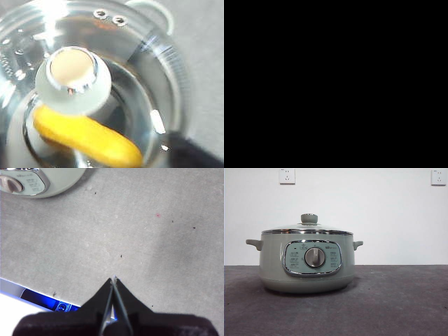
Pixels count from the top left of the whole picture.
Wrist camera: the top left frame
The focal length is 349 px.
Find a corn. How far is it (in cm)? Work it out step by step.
Location: (87, 139)
Opposite edges: (32, 114), (141, 160)
Span in pixels = sqrt((141 - 32)^2 + (160 - 114)^2) = 118 px
Physical span ≈ 13.1 cm
Depth = focal length * physical span / span in pixels = 349 * 13.1 / 118 = 38.7 cm
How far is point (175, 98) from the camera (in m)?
0.366
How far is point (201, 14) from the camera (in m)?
0.559
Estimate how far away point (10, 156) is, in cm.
44.7
